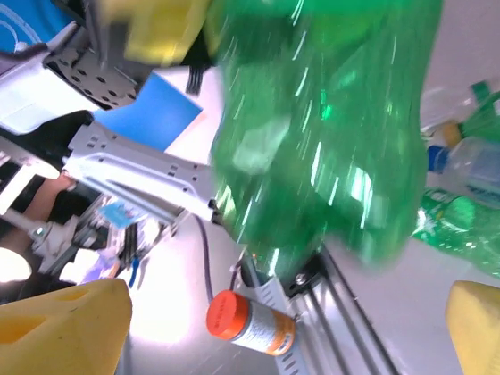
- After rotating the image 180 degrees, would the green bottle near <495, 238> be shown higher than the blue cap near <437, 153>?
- Yes
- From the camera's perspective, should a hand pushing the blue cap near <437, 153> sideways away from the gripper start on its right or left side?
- Left
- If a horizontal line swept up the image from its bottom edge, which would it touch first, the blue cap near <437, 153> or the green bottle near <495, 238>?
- The green bottle
